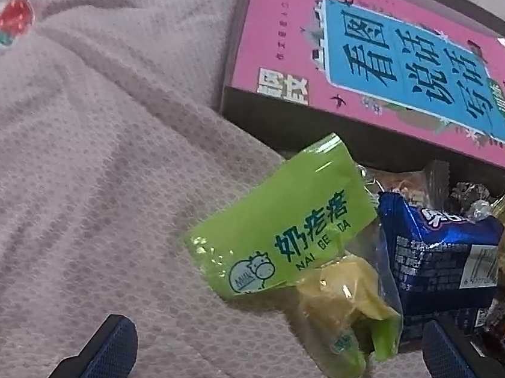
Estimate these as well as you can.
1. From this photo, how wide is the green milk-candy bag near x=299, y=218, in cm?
Just about 4 cm.
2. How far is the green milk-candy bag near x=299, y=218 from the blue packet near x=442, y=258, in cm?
6 cm
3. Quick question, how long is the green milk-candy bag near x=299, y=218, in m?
close to 0.08 m
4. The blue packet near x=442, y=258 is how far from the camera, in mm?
144 mm, roughly.
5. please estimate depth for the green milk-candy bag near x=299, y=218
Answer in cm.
I'd say 14 cm.
